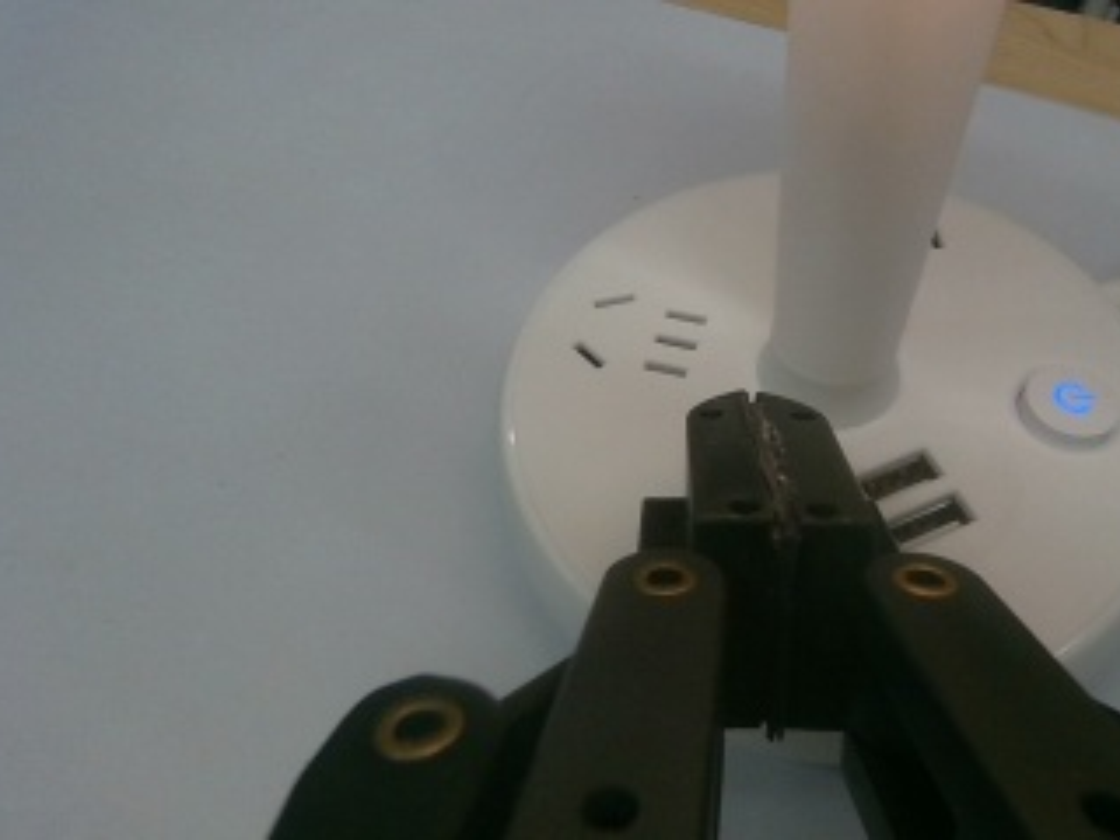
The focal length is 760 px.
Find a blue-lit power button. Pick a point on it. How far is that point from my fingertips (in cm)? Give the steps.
Where the fingertips would meet: at (734, 463), depth ~ 11.2 cm
Blue-lit power button: at (1069, 404), depth ~ 12.5 cm
Forward = object depth - fingertip depth = 12.5 - 11.2 = 1.3 cm
Right of the fingertips ~ 5.6 cm
Down from the fingertips ~ -0.9 cm
Distance = sqrt(forward**2 + right**2 + down**2) = sqrt(1.3**2 + 5.6**2 + (-0.9)**2) = 5.8 cm
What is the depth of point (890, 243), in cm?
9.8
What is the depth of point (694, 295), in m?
0.144
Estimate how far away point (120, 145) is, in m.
0.227
